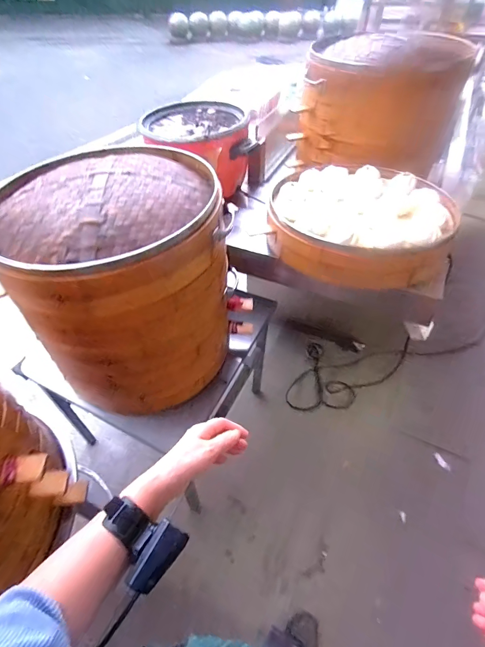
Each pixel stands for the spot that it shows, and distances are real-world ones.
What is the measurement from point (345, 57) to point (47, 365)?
4.467ft

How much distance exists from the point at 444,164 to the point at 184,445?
1528mm

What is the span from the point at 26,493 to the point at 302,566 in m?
0.934

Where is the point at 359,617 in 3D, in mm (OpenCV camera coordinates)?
(368, 927, 1105)

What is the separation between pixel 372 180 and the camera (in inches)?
42.66

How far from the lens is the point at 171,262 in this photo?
0.616 m

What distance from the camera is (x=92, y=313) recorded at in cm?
62.3

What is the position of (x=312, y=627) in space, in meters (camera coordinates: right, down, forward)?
(0.205, 0.901, 1.031)

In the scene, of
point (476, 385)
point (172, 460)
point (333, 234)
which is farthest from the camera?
point (476, 385)

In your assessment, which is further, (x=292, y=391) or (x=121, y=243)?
(x=292, y=391)

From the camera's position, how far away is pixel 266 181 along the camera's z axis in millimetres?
1392

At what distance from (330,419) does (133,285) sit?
1.166 m

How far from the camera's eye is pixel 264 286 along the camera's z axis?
5.695 feet

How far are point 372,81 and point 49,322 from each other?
1097 millimetres

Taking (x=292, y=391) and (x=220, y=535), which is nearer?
(x=220, y=535)

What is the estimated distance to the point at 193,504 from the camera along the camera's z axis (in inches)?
44.31

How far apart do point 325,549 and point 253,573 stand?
0.829 feet

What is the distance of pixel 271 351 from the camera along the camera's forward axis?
6.018 ft

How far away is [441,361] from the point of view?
59.86 inches

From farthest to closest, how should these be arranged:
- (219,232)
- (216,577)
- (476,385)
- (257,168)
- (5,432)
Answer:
(476,385) → (257,168) → (216,577) → (219,232) → (5,432)

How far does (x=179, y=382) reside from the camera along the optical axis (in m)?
0.851

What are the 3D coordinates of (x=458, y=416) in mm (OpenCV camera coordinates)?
(878, 378, 1461)
